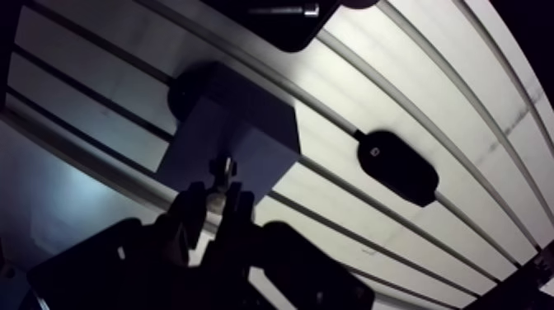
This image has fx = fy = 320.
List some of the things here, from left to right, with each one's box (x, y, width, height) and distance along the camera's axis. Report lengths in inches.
- dark blue box: [156, 63, 144, 140]; 7.3 in
- black oval device: [358, 131, 81, 76]; 10.8 in

